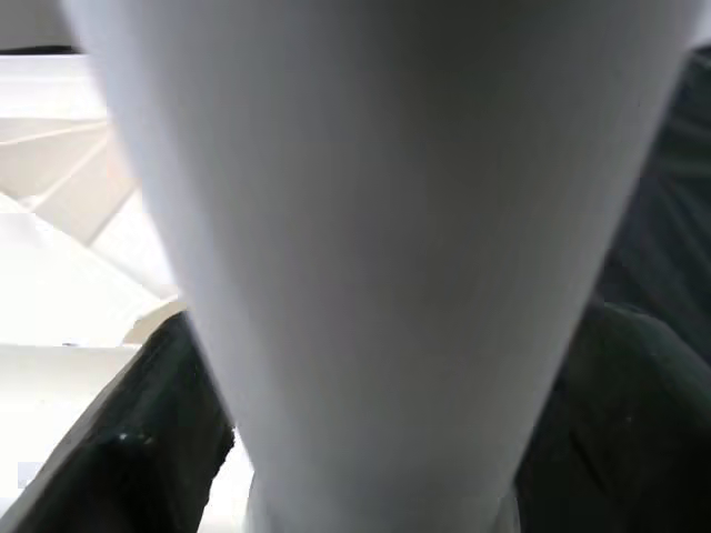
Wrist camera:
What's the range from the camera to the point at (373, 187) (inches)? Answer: 1.7 in
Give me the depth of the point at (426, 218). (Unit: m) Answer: 0.045 m
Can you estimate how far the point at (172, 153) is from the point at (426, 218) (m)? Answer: 0.031 m
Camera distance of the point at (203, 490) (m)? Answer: 0.067 m
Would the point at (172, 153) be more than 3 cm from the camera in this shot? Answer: Yes
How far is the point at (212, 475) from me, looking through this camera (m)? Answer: 0.069 m
